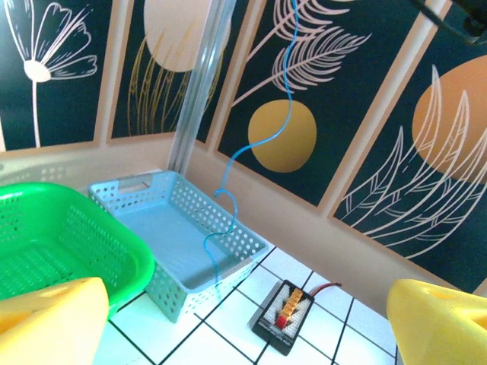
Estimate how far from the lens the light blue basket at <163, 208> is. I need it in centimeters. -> Roughly 68.5 centimeters
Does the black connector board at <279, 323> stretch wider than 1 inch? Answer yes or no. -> Yes
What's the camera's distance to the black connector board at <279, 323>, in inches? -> Roughly 19.4 inches
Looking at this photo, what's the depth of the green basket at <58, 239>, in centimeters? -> Roughly 48.5 centimeters
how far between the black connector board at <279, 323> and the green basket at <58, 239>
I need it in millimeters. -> Roughly 386 millimeters
